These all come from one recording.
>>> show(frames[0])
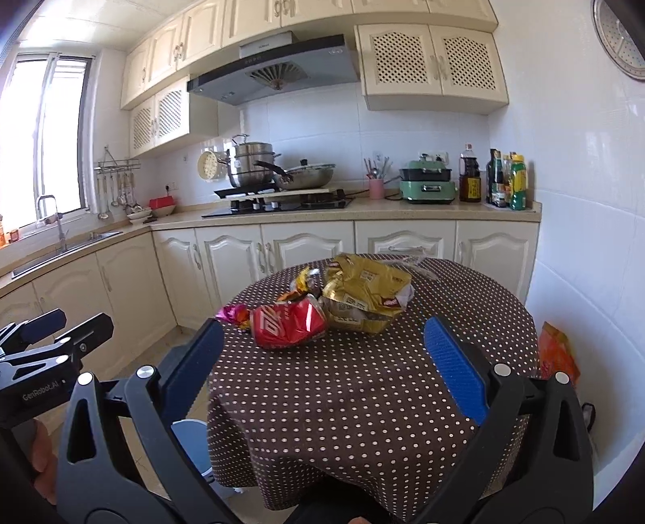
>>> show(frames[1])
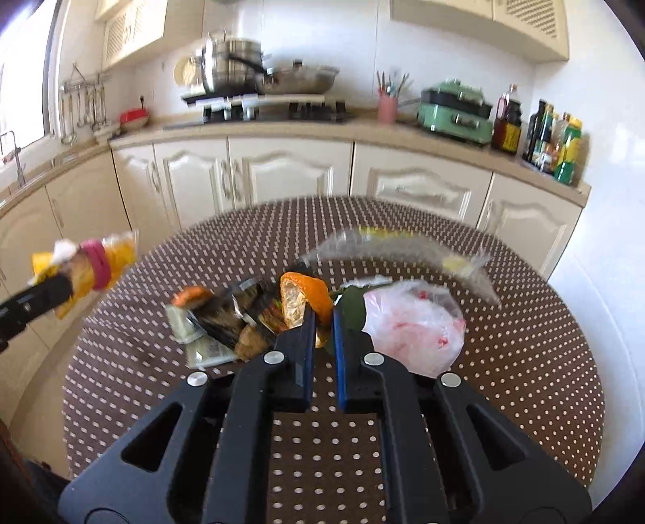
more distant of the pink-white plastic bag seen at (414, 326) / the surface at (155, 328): the surface at (155, 328)
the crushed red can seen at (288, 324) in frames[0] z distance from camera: 13 in
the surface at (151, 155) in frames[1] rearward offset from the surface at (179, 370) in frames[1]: 27 in
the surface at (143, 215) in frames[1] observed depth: 41 in
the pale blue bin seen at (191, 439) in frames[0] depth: 23 in
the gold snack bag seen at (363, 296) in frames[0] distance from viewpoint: 13 in
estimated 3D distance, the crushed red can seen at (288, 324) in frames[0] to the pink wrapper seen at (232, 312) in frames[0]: 4 in
